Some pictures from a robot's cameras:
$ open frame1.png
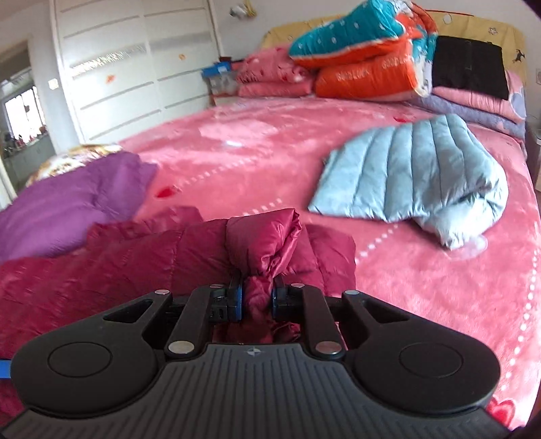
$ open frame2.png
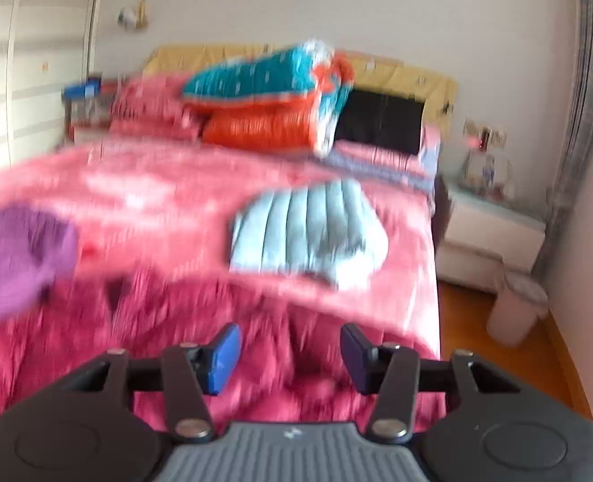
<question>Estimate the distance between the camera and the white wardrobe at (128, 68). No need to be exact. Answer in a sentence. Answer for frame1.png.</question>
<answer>The z-distance from the camera to the white wardrobe at (128, 68) is 176 centimeters.</answer>
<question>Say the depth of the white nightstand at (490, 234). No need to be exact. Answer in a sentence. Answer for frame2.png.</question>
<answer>The image puts the white nightstand at (490, 234) at a depth of 125 centimeters.</answer>
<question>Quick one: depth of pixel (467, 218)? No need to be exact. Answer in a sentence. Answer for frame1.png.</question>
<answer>By my estimate, pixel (467, 218) is 22 centimeters from the camera.</answer>
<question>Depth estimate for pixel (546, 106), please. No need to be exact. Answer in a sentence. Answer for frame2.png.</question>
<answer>The distance between the camera and pixel (546, 106) comes out to 123 centimeters.</answer>
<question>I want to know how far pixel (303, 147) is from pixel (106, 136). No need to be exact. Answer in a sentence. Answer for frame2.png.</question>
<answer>The distance from pixel (303, 147) to pixel (106, 136) is 119 centimeters.</answer>
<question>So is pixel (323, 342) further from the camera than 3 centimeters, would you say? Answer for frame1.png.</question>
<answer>Yes</answer>
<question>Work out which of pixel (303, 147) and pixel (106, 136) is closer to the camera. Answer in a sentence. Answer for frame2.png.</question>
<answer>Of the two, pixel (303, 147) and pixel (106, 136), the one nearest the camera is pixel (303, 147).</answer>
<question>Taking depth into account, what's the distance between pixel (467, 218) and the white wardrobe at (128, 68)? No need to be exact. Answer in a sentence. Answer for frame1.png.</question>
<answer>The real-world distance between pixel (467, 218) and the white wardrobe at (128, 68) is approximately 253 centimeters.</answer>
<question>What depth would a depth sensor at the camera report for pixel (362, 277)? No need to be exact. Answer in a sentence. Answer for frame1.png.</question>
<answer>The scene depth at pixel (362, 277) is 23 centimeters.</answer>
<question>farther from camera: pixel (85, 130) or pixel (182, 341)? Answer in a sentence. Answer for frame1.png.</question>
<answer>Looking at pixel (85, 130) and pixel (182, 341), the one further back is pixel (85, 130).</answer>
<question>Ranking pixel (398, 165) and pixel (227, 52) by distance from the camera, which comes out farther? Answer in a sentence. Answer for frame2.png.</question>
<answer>Of pixel (398, 165) and pixel (227, 52), the more remote from the camera is pixel (227, 52).</answer>
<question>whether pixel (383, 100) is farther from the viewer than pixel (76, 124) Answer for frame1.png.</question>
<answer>No</answer>
